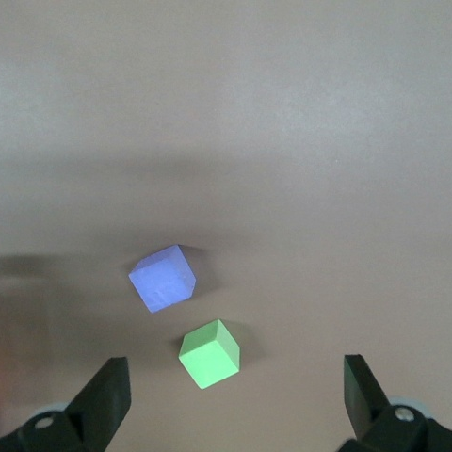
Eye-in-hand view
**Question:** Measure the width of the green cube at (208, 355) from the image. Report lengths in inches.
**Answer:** approx. 3.1in

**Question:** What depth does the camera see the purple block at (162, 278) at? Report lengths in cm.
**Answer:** approx. 45.8cm

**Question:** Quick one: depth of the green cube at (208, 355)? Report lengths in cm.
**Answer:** approx. 48.6cm

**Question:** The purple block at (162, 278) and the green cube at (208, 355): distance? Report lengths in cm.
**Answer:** approx. 12.3cm

